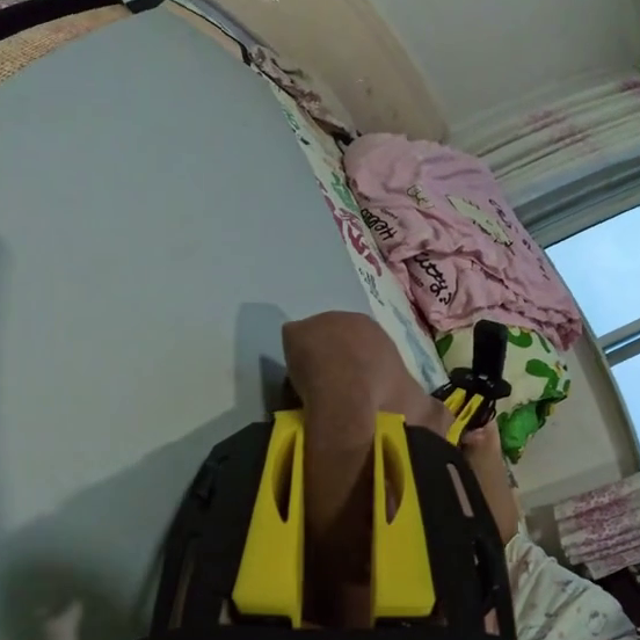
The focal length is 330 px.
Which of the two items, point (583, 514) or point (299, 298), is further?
point (583, 514)

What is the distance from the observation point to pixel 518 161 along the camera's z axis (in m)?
1.984

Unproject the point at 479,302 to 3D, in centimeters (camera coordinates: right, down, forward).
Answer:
(51.6, -7.9, 100.5)

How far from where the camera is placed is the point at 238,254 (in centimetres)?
29.5

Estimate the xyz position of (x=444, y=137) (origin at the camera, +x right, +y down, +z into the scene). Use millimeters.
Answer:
(1128, -1810, 2826)

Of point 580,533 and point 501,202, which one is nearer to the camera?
point 580,533

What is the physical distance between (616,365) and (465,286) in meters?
1.568

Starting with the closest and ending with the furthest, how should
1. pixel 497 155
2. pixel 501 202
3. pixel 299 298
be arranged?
pixel 299 298 < pixel 501 202 < pixel 497 155

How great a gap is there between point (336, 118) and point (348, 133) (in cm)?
12.4

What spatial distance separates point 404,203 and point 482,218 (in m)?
0.434

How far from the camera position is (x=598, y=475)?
1252 millimetres

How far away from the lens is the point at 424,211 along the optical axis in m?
1.063

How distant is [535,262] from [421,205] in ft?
2.013

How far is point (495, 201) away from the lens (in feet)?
4.983

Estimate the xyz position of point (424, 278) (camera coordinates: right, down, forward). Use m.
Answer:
(0.324, -0.138, 1.003)

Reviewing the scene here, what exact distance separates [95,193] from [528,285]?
1355mm

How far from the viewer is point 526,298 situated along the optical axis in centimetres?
112.8

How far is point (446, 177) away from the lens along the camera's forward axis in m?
1.393

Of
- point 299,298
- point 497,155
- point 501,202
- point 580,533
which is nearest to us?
point 299,298

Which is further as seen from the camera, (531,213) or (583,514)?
(531,213)

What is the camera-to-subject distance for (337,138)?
5.813 feet

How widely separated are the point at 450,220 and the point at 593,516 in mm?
1502

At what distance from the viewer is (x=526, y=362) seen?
95.8 cm
